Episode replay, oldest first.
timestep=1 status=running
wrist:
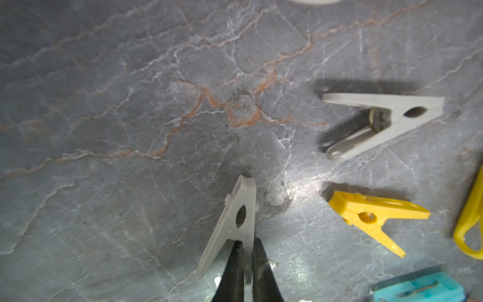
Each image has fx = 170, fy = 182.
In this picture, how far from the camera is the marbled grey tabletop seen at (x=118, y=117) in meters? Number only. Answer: 0.072
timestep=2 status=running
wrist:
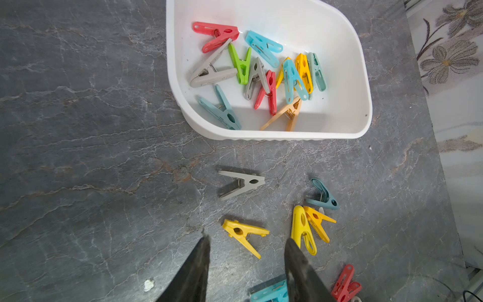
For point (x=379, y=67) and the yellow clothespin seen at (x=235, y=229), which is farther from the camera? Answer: point (x=379, y=67)
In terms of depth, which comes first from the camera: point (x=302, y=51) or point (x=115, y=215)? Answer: point (x=115, y=215)
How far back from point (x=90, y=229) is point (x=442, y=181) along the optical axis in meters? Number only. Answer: 0.270
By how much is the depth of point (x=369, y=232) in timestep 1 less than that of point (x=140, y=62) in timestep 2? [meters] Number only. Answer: 0.087
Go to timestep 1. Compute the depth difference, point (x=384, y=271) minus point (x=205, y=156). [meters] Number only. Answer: 0.031
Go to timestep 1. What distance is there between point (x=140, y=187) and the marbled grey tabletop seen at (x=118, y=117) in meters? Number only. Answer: 0.031
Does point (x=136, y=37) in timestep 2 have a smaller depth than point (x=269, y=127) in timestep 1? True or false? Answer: False
